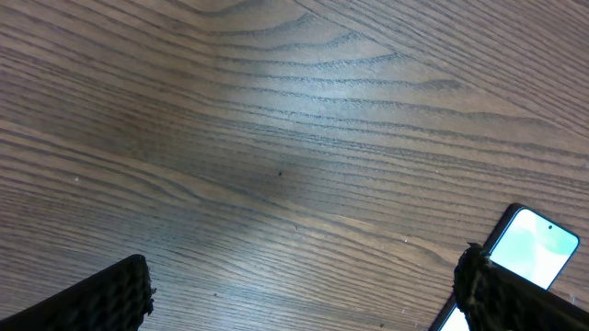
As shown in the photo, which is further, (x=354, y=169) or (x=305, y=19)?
(x=354, y=169)

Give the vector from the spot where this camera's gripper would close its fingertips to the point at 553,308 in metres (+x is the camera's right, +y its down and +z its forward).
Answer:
(0.053, -0.005, -0.036)

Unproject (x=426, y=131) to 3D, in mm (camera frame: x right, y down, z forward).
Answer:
(94, -26, 215)

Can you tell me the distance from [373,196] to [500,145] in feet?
0.354

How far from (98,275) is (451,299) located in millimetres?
267

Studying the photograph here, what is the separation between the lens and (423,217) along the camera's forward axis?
23.1 centimetres

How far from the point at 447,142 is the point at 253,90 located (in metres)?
0.146

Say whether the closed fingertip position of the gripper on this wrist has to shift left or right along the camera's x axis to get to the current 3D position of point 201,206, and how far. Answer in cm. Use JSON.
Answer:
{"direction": "left", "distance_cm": 6.3}

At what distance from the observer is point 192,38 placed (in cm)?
17.8

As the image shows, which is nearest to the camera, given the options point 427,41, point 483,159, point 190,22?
point 190,22

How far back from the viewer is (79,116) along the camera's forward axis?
0.177 m

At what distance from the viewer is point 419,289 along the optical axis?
24.5 centimetres

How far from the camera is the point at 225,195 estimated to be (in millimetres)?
202

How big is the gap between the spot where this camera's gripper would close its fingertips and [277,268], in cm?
13.2

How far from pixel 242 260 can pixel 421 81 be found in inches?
7.04

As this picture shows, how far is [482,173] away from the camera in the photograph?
0.231 metres

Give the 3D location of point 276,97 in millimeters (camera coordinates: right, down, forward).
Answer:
(-13, -45, 193)

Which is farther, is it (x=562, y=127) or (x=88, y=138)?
(x=562, y=127)

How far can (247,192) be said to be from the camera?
0.668 feet

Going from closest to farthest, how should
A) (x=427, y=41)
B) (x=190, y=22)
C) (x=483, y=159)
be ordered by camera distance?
1. (x=190, y=22)
2. (x=427, y=41)
3. (x=483, y=159)

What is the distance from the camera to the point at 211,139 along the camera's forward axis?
19.2 cm

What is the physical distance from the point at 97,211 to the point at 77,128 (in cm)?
5.3

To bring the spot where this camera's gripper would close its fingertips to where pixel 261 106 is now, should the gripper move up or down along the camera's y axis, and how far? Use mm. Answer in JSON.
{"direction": "up", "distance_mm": 73}

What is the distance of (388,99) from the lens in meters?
0.206

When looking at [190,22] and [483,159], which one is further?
[483,159]

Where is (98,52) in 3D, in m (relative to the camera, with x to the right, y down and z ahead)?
(-0.115, -0.066, 0.171)

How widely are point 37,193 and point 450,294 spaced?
0.313 meters
